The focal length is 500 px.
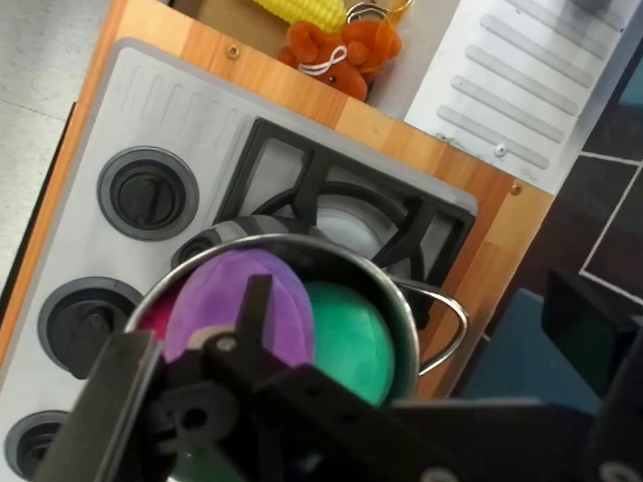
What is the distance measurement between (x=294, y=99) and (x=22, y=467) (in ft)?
0.797

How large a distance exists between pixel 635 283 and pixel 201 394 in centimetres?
19.1

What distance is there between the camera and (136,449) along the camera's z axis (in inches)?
3.44

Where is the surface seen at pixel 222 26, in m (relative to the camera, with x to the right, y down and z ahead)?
(-0.059, -0.128, 0.302)

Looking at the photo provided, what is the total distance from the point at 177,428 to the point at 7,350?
19.7cm

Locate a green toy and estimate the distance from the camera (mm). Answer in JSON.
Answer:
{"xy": [349, 343], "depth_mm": 178}

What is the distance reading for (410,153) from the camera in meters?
0.259

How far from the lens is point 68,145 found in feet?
0.821

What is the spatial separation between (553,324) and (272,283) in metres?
0.089

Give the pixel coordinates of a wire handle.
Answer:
(464, 322)

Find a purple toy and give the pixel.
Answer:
(234, 301)

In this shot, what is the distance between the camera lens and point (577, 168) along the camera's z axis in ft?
0.899

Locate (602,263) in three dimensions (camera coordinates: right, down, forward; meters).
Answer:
(0.132, 0.011, 0.233)

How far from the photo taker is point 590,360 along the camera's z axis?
0.440 ft

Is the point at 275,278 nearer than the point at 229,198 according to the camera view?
Yes

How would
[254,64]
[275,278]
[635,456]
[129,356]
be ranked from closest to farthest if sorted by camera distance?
[635,456]
[129,356]
[275,278]
[254,64]

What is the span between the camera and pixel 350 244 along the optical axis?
25.2 cm

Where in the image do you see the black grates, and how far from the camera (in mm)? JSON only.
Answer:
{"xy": [307, 197], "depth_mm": 241}

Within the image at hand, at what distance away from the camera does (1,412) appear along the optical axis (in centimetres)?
26.5

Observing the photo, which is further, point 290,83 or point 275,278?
point 290,83

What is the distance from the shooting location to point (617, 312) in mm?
129
